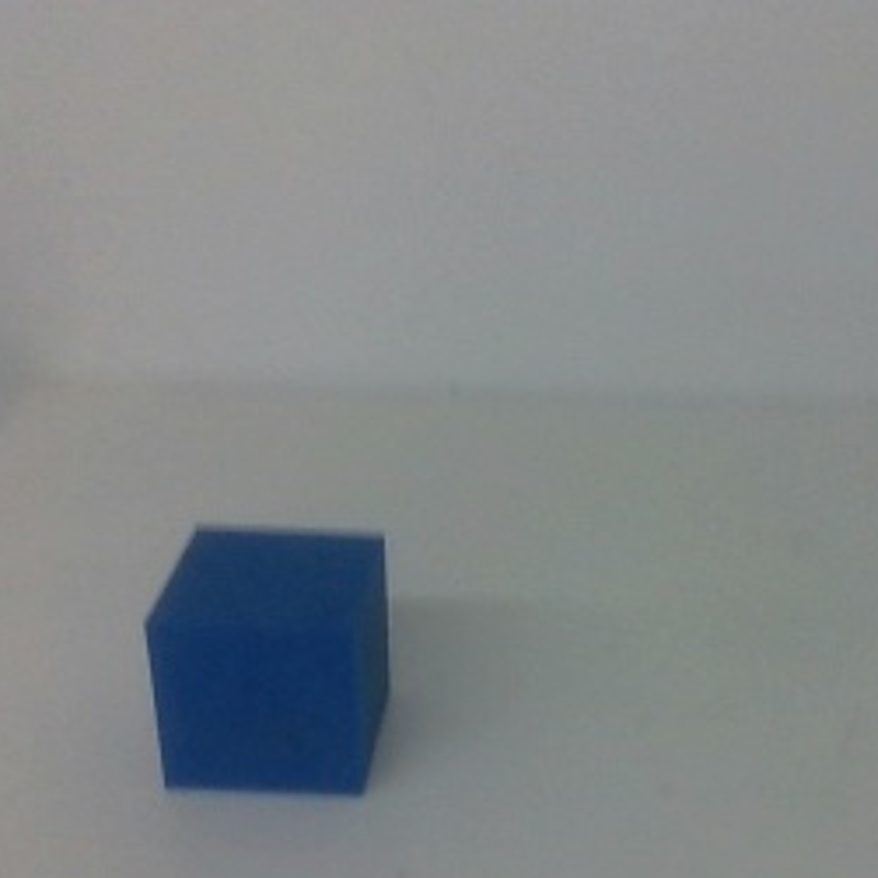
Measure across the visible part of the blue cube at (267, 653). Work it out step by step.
Actual size ≈ 6.9 cm
Edges: (267, 529), (267, 792)
Size in the image = 792 - 529 = 263 px
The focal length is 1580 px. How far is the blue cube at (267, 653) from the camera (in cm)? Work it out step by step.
Depth = focal length · actual size / size in the image = 1580 · 6.9 / 263 = 41.5 cm
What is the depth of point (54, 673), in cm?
46.9
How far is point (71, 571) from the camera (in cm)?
52.3
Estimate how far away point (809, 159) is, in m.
0.60
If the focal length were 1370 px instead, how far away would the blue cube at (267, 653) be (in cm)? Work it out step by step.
Depth = focal length · actual size / size in the image = 1370 · 6.9 / 263 = 35.9 cm
